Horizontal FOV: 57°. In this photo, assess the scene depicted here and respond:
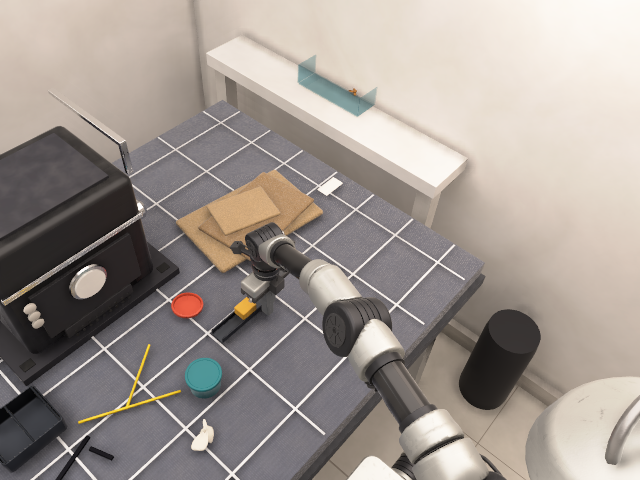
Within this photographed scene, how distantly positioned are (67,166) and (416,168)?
38.42 inches

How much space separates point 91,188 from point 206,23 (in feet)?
4.22

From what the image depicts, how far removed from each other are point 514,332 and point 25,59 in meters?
1.82

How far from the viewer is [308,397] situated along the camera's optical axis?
1.39m

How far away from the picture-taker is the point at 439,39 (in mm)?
1654

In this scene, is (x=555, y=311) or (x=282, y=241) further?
(x=555, y=311)

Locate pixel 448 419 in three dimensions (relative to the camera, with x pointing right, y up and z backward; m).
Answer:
(0.193, -0.269, -0.883)

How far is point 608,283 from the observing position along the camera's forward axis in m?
1.73

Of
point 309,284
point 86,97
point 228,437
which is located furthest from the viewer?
point 86,97

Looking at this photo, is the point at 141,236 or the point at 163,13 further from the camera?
the point at 163,13

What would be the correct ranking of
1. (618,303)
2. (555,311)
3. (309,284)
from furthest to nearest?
(555,311) > (618,303) > (309,284)

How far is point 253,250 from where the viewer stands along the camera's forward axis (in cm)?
127.6

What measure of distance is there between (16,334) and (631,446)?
4.407 feet

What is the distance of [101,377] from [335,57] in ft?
4.04

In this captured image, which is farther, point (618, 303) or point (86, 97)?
point (86, 97)

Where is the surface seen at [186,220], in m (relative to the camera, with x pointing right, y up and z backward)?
(-0.387, 0.057, -1.706)

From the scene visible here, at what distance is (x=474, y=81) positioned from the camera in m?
1.65

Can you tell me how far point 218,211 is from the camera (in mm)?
1708

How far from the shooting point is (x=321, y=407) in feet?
4.52

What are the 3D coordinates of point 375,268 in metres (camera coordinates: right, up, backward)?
(0.156, -0.080, -1.658)

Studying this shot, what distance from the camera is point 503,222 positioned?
73.78 inches

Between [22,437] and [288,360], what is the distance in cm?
61.1

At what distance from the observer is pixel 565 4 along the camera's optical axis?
1.37m
